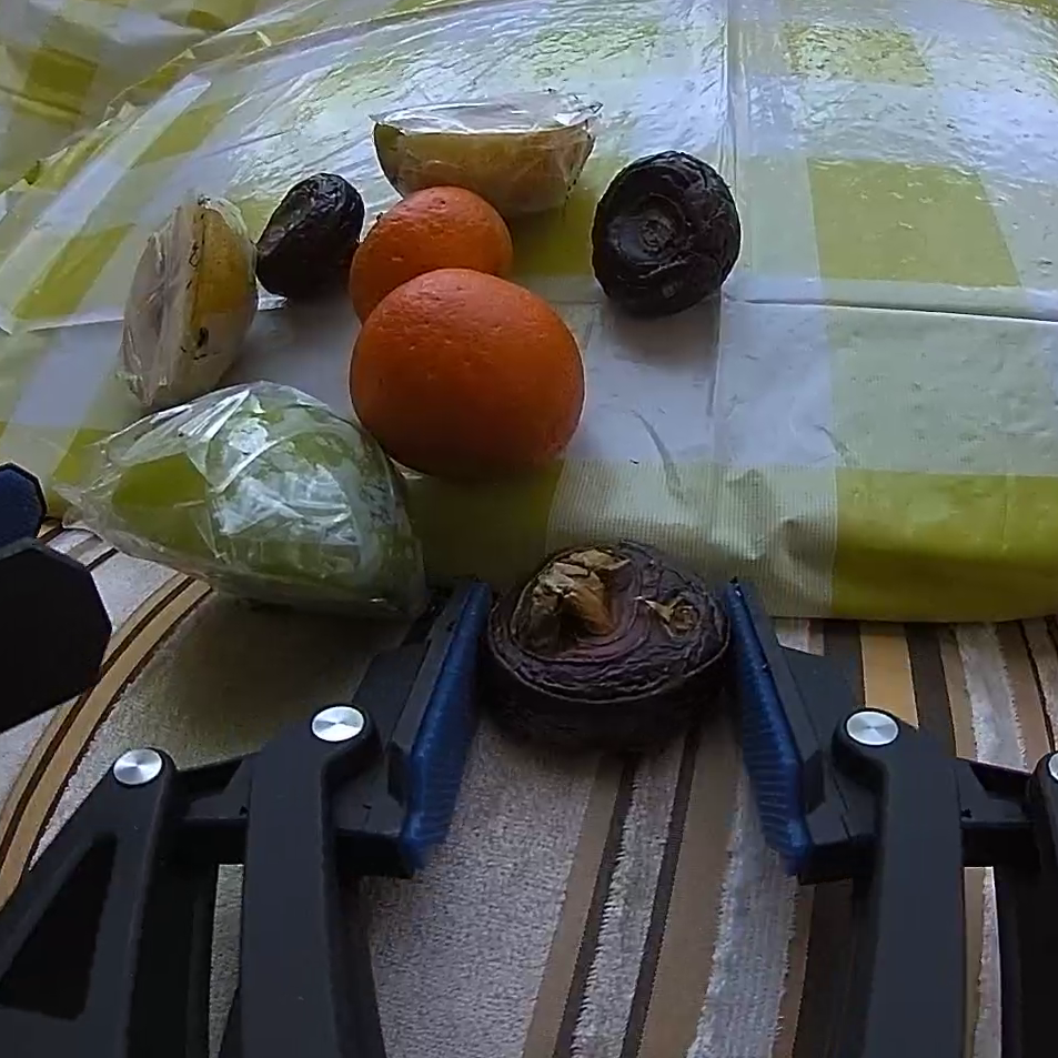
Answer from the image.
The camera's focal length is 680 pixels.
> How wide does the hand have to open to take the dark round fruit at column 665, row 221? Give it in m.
About 0.035 m, judging by the image.
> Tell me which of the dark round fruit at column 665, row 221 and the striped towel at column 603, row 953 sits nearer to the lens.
The striped towel is closer.
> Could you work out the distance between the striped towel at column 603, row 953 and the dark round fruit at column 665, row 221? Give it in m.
Roughly 0.145 m.
